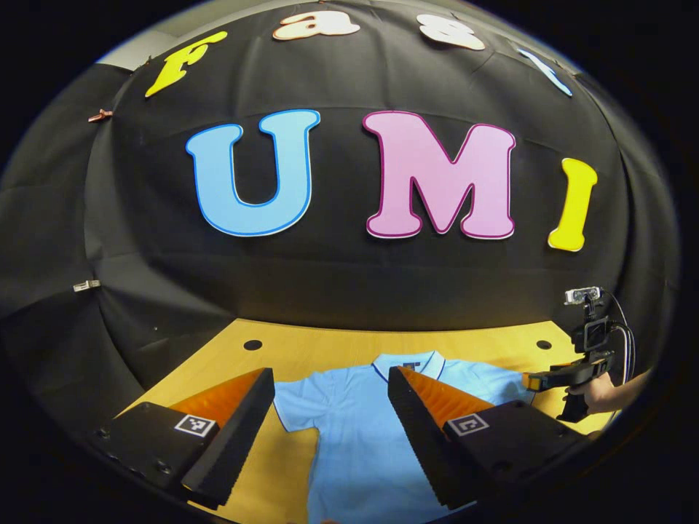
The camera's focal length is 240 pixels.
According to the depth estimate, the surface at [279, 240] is 0.491 meters from the camera.
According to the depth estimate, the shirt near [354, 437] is 0.277 meters from the camera.
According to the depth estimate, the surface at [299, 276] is 0.536 meters from the camera.
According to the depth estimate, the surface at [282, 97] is 0.363 meters from the camera.
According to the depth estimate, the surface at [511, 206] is 0.416 meters from the camera.
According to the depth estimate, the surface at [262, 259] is 0.516 meters from the camera.
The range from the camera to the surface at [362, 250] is 0.494 meters.
